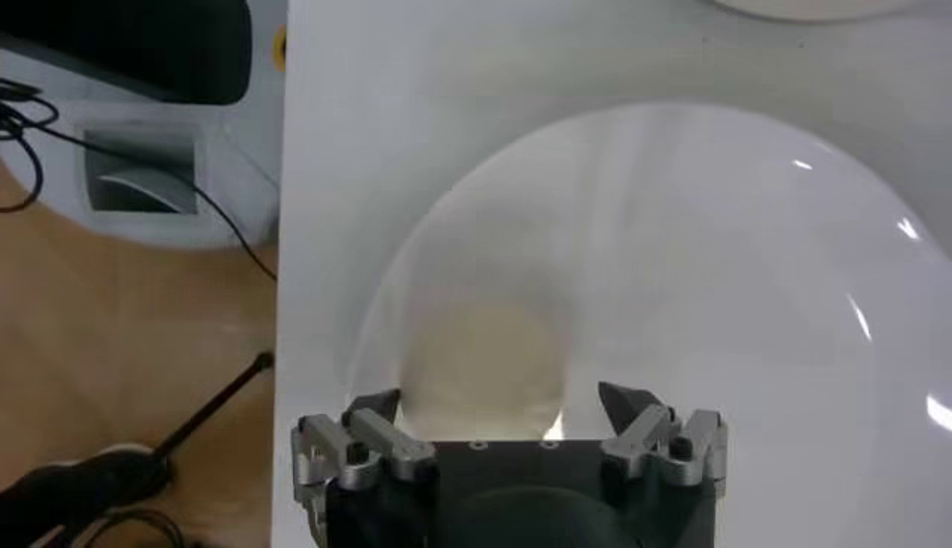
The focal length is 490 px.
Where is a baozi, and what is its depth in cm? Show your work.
Location: (484, 365)
Endpoints: (406, 368), (564, 368)
Size in the image = 564 - 406 = 158 px
Actual size ≈ 7.9 cm
Distance from the camera = focal length * actual size / size in the image = 490 * 7.9 / 158 = 24.5 cm
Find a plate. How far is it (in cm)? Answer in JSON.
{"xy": [714, 300], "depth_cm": 24.9}
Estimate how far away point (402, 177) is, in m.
0.252
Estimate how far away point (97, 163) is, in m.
0.737
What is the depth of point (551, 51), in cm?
25.2
